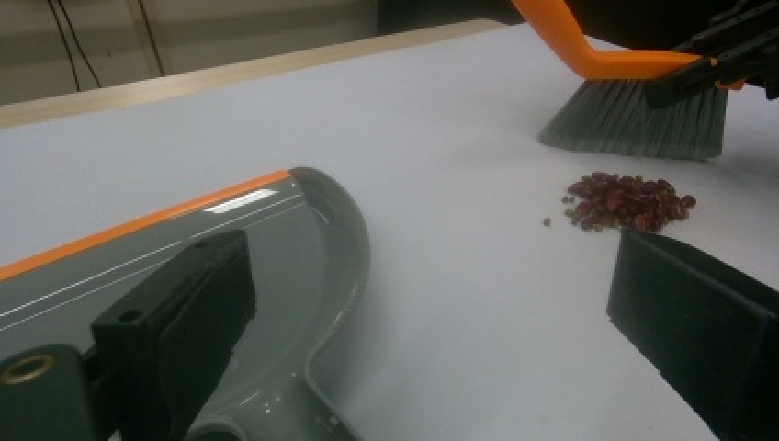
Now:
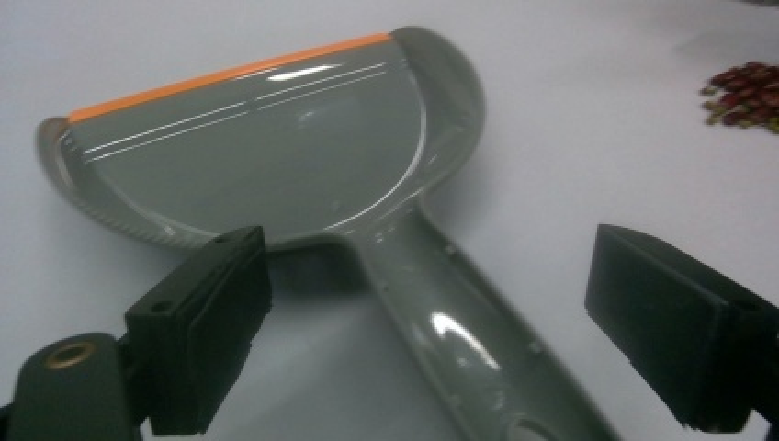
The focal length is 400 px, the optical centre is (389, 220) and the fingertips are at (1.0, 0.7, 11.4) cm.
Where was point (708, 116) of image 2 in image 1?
[569, 223]
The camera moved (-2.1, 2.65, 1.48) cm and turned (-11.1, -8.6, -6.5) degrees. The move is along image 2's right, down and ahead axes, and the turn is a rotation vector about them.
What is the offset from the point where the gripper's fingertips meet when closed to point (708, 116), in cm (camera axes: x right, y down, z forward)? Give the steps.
Match in image 1: (569, 223)
Lens distortion: small
Without the rotation = (569, 223) rotated by (11.1, 8.6, 6.5) degrees = (653, 168)
Shift in x = 653 - 708 = -55 px
Pixels from centre = 653 - 389 = 264 px
Depth = (focal length * move right - pixels from centre * move ahead) / shift = (400 * (-2.1) - 264 * 1.48) / (-55) = (-840 - 390.72) / (-55) = -1230.72 / (-55) = 22.4 cm
Right of the camera ~ 18.0 cm
Down from the camera ~ -5.9 cm
From the fingertips = (right, down, depth) - fingertips = (18.0, -5.9, 22.4) - (1.0, 0.7, 11.4) = (17.0, -6.6, 11.0) cm
If I closed now, would that point be between the fingertips? no
